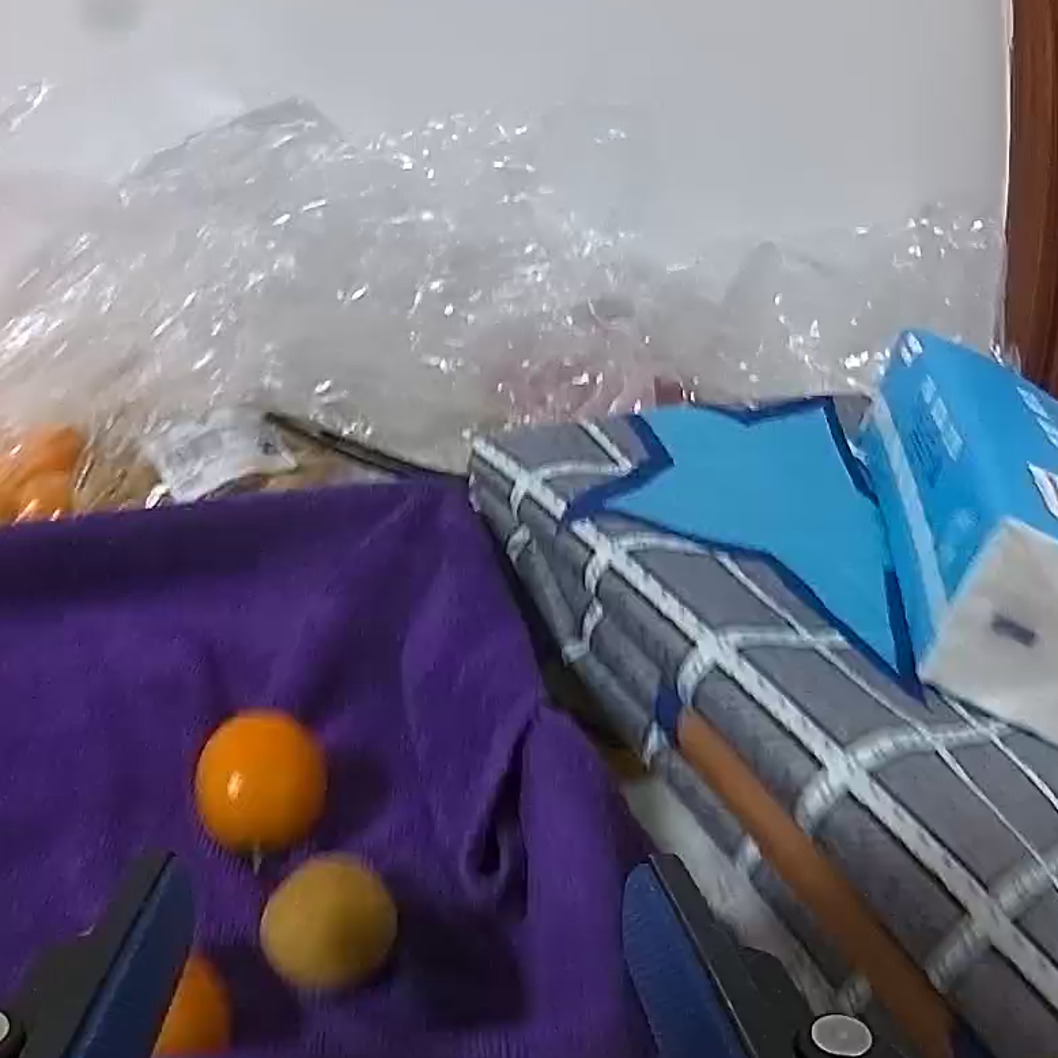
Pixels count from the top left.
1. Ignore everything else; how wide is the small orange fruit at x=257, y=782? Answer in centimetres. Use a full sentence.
Width-wise, the small orange fruit at x=257, y=782 comes in at 3.1 centimetres.
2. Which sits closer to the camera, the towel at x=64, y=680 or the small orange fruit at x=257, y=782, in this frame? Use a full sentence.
Comparing the towel at x=64, y=680 and the small orange fruit at x=257, y=782, the smaller distance from the camera belongs to the small orange fruit.
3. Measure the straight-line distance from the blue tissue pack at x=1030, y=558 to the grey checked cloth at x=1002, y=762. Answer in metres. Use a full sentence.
Going straight from the blue tissue pack at x=1030, y=558 to the grey checked cloth at x=1002, y=762 covers 0.052 metres.
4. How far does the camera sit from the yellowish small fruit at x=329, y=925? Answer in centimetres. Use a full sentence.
Along the camera's viewing axis, the yellowish small fruit at x=329, y=925 is 15.8 centimetres out.
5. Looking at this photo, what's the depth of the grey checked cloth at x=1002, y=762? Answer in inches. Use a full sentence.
In camera coordinates, the grey checked cloth at x=1002, y=762 has a depth of 6.8 inches.
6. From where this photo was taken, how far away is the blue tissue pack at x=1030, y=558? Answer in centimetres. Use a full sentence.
The estimated depth of the blue tissue pack at x=1030, y=558 from the camera is 16.3 centimetres.
